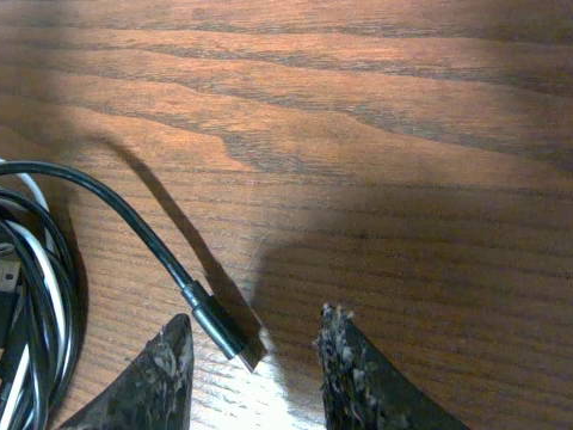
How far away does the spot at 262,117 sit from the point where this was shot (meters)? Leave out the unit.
0.129
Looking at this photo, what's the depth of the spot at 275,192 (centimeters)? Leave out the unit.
12.4
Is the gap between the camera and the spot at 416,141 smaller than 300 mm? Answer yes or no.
Yes
